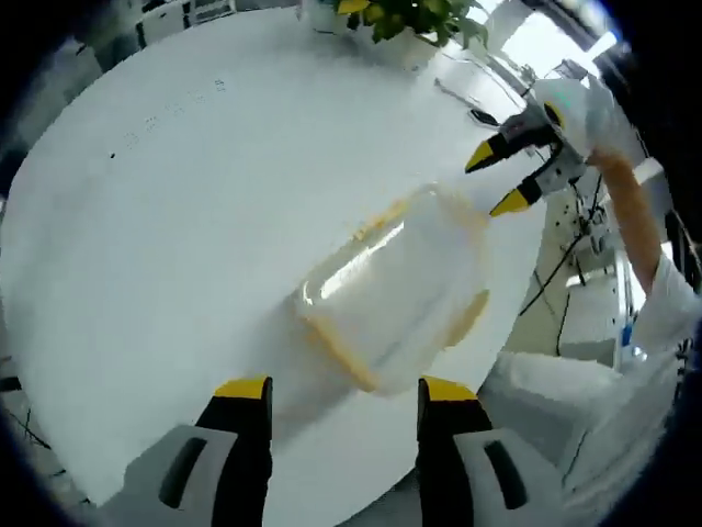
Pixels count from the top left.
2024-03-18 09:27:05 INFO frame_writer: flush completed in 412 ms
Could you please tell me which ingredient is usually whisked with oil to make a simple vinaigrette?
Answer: Vinegar
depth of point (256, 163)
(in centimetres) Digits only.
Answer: 22.9
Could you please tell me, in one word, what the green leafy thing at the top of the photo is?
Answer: Plant
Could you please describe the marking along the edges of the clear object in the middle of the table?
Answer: Patchy yellowish-tan strips
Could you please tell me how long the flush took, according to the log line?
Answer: The flush took 412 ms.
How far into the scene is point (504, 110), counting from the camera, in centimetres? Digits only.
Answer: 51.8
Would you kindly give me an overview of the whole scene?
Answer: A wide-angle view looks down on a white table with a clear, shiny object lying on it. The tips of a black and grey gripper show at the bottom, and another similar gripper is at the right beside a person's arm. There is a leafy plant at the top, with cables and a cluttered room around the table.
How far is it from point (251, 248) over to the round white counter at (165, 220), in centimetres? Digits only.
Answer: 11.1
